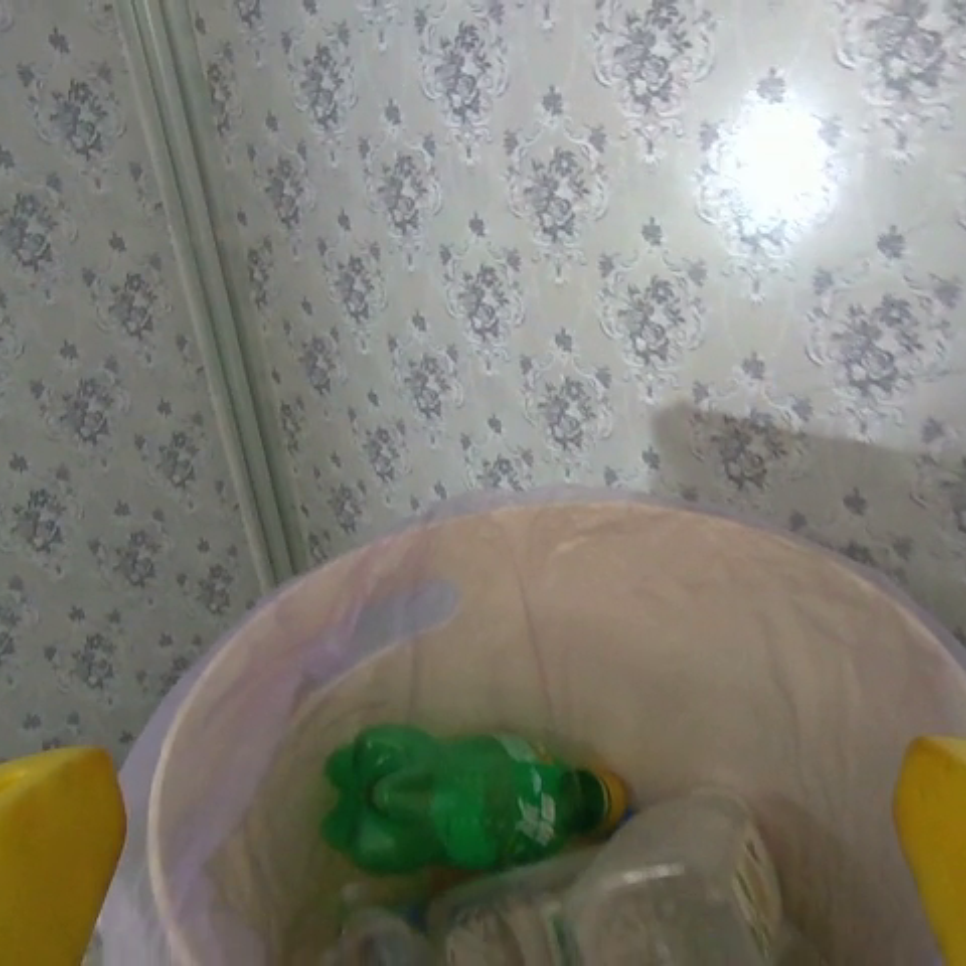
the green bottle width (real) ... 57 millimetres
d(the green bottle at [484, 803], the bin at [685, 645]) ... 120 millimetres
